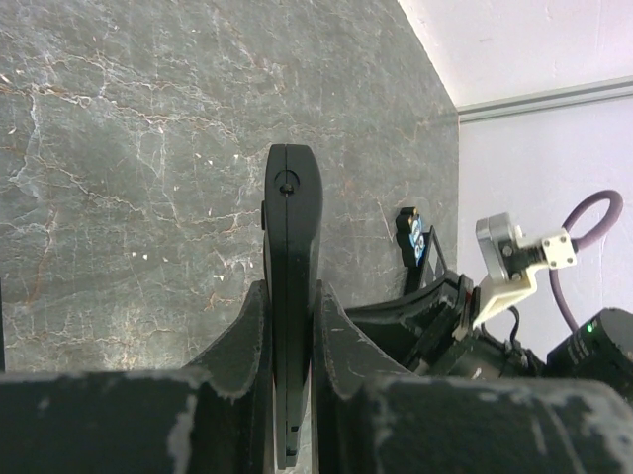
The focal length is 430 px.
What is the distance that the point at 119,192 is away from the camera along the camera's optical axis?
0.707ft

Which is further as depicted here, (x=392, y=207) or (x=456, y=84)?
(x=456, y=84)

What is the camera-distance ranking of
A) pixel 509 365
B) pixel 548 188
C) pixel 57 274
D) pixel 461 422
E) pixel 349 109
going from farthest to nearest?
1. pixel 548 188
2. pixel 349 109
3. pixel 509 365
4. pixel 57 274
5. pixel 461 422

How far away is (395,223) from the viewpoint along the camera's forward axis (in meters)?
0.552

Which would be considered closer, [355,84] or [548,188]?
[355,84]

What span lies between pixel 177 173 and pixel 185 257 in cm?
5.0

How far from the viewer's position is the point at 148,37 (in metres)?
0.233

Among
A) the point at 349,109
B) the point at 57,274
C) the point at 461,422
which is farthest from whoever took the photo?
the point at 349,109

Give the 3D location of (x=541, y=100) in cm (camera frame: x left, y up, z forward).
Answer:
(-43.4, 26.5, 83.9)

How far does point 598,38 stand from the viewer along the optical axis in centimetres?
67.8

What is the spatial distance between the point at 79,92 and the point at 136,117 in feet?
0.105

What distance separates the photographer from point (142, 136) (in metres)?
0.228

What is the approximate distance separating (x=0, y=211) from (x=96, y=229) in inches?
1.67

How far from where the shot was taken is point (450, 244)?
793 millimetres

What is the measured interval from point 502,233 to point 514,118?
69.9 centimetres

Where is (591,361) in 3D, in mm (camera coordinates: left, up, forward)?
(-170, -77, 268)

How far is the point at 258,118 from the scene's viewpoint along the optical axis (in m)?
0.316

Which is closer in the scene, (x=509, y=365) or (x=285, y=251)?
(x=285, y=251)

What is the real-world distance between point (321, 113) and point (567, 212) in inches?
23.92

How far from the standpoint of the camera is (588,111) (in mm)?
812

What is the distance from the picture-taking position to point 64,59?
0.631 ft

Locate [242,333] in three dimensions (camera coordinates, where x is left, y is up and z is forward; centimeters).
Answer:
(1.7, -2.3, 9.9)

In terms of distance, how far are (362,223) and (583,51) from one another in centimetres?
54.1
